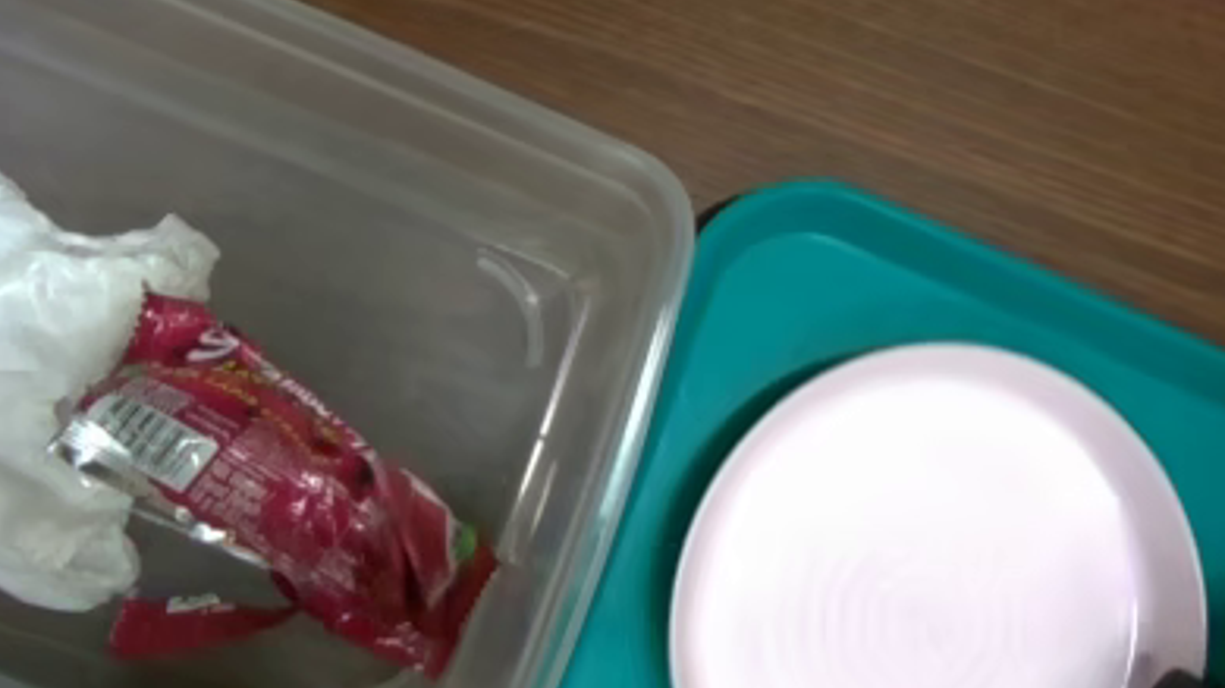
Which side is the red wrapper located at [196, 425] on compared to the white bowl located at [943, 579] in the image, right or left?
Left.

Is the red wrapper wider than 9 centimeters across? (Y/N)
N.

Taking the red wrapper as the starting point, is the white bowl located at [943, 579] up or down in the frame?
Down.

